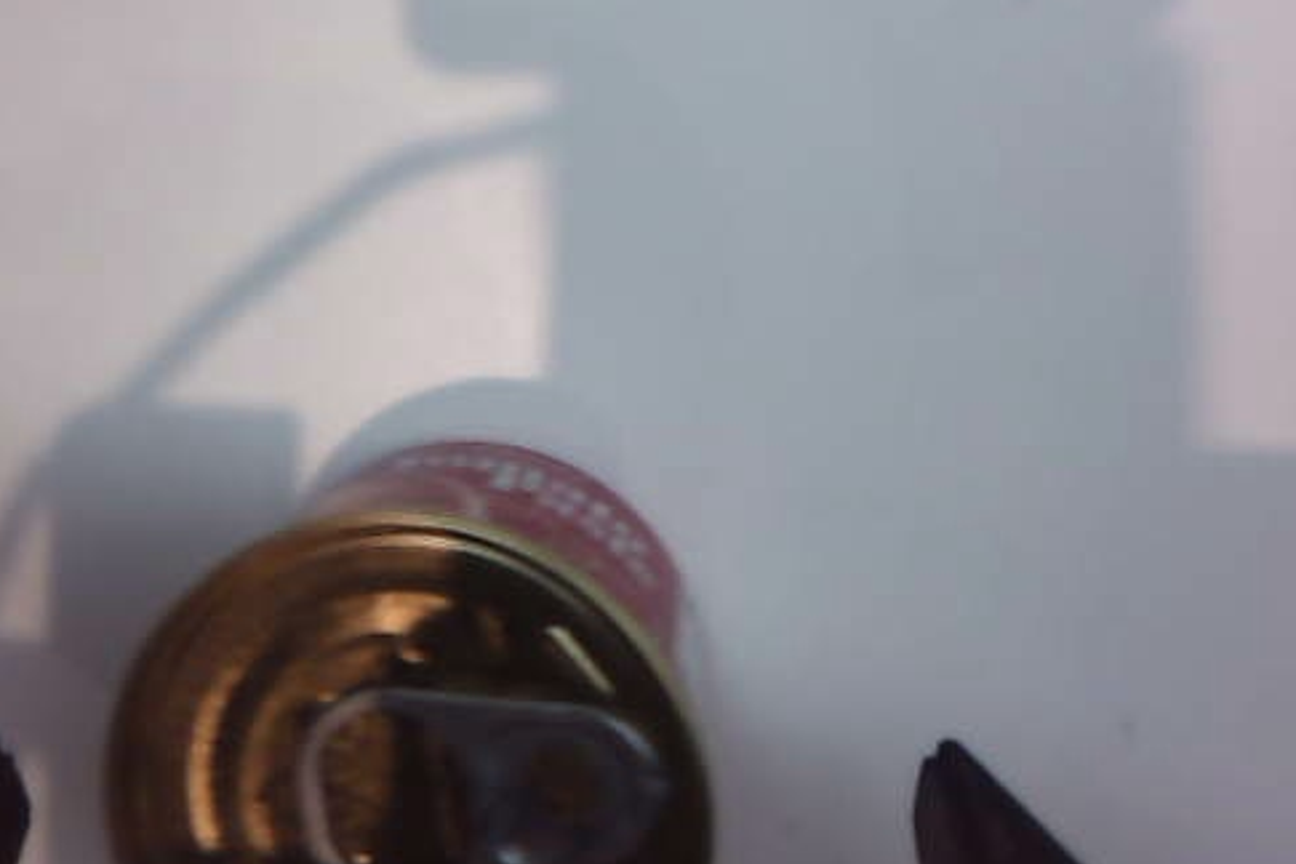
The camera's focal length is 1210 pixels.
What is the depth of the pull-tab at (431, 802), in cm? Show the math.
True span ~ 3.3 cm
Edge pixels: (300, 802), (660, 802)
Span in pixels = 660 - 300 = 360 px
Distance = focal length * true span / span in pixels = 1210 * 3.3 / 360 = 11.1 cm
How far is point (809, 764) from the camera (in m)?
0.15
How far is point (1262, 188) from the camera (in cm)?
13.5
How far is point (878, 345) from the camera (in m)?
0.14
